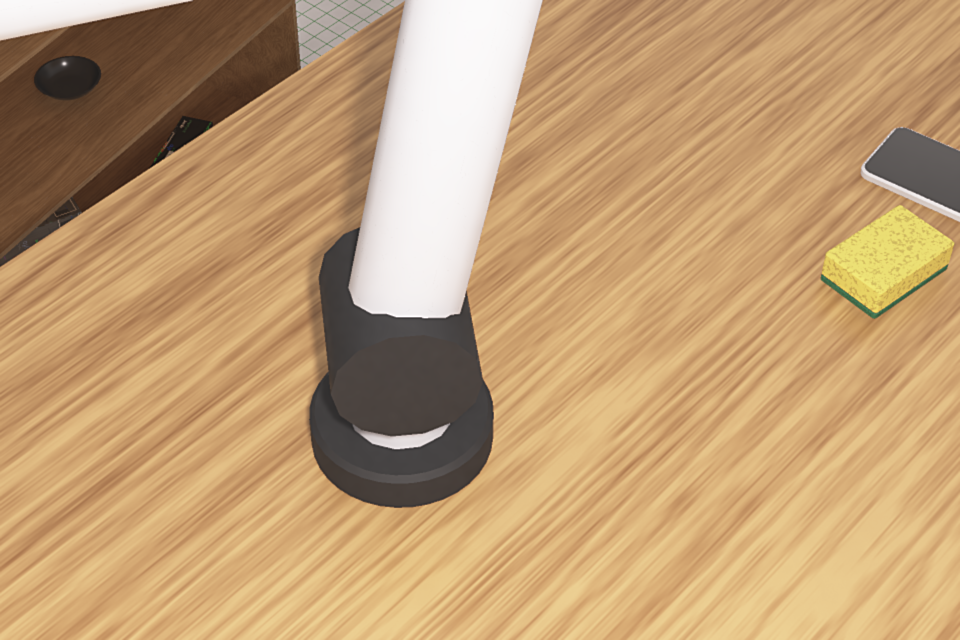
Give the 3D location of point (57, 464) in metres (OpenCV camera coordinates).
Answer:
(-0.297, 0.102, 1.252)

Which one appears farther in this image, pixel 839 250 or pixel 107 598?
pixel 839 250

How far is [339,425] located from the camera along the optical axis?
4.047 ft

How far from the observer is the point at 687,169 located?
1.471 metres

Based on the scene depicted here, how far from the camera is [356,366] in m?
1.129

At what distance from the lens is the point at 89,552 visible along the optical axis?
1.200 m

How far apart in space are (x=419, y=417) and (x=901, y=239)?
1.427 feet

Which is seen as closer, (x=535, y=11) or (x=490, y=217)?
(x=535, y=11)

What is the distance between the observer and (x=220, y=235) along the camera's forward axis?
1.412m

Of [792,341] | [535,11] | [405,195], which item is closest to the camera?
[535,11]

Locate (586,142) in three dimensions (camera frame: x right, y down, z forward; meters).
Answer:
(0.089, -0.149, 1.493)

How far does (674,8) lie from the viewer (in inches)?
63.85

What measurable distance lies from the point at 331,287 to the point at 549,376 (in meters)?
0.212

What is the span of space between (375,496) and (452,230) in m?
0.231

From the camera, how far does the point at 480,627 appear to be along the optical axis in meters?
1.163

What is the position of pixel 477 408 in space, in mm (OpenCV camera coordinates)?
(-2, 62, 1245)

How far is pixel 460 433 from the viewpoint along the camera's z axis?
4.034 ft

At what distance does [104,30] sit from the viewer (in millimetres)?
2389

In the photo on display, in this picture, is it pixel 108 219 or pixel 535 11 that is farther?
pixel 108 219

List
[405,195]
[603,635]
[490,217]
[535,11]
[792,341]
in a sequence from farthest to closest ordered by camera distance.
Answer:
1. [490,217]
2. [792,341]
3. [603,635]
4. [405,195]
5. [535,11]

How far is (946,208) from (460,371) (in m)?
0.497

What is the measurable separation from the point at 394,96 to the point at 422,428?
253 millimetres

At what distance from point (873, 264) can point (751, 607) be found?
0.317 m
